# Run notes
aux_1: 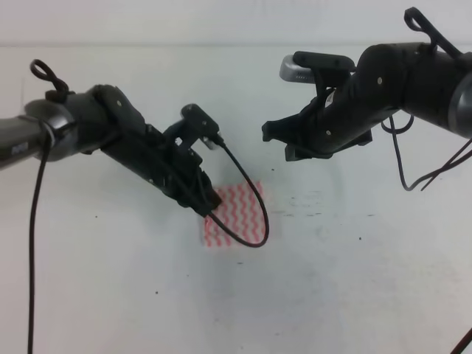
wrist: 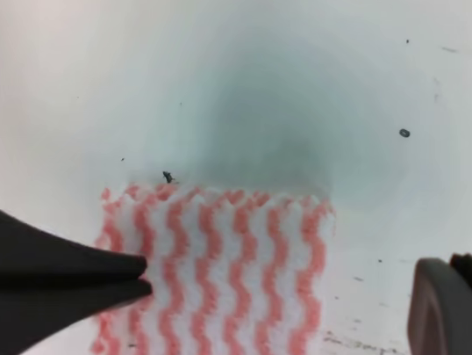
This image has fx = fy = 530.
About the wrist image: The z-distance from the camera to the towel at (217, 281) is 19.4 cm.
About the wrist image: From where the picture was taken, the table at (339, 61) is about 21.4 cm away.
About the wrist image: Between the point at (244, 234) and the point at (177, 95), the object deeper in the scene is the point at (177, 95).
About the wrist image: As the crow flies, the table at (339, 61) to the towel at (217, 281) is 9.9 cm.
